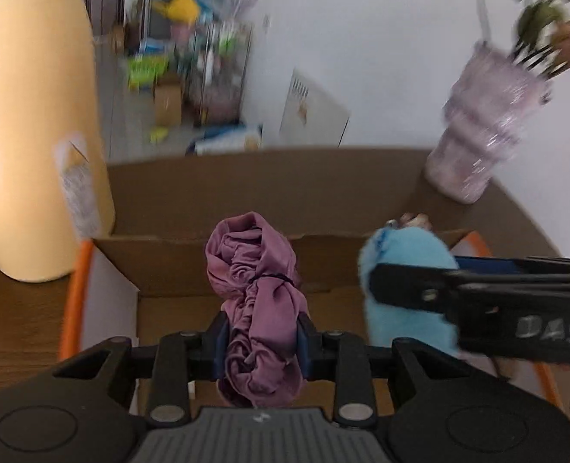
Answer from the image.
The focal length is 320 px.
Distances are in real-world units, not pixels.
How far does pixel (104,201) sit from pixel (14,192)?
0.089 m
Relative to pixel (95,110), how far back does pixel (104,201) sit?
0.047 m
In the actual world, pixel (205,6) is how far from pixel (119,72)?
1.228 m
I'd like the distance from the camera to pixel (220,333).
0.112 m
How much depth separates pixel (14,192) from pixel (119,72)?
2.246 m
